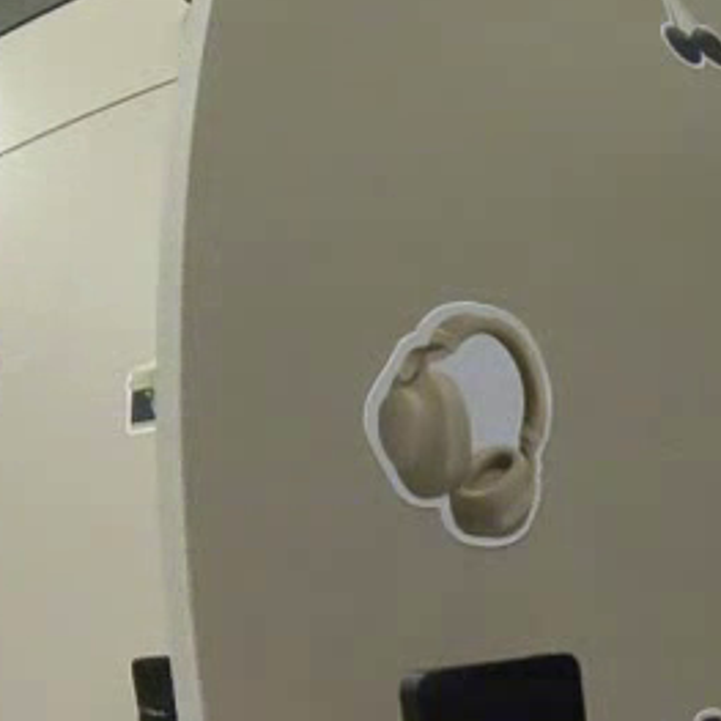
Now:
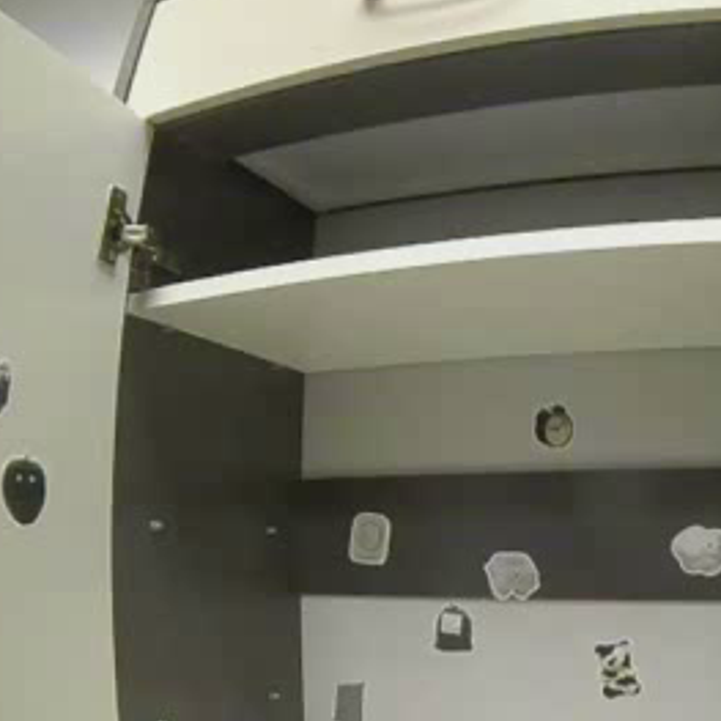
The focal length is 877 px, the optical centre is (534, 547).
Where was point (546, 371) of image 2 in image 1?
hidden
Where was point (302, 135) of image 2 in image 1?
hidden
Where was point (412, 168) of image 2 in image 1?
hidden
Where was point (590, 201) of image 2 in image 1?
hidden
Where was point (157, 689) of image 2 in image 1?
out of view
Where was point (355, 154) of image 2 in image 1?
hidden
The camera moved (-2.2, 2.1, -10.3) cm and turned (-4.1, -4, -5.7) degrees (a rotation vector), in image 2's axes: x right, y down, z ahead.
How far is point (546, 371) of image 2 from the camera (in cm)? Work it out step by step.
Same point in image 1: hidden, so can't triangulate
Estimated depth ~ 79.0 cm
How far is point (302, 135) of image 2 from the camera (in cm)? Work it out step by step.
Same point in image 1: hidden, so can't triangulate
Estimated depth ~ 61.0 cm
